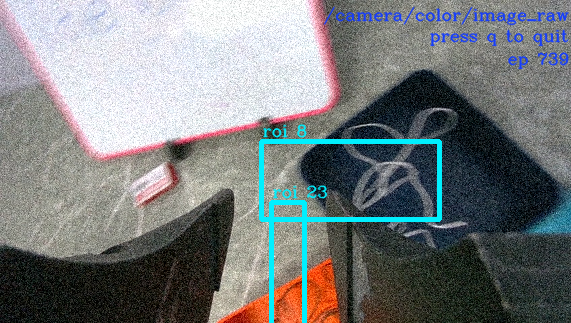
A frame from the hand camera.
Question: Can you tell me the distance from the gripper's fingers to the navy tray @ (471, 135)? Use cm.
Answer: 27.1 cm.

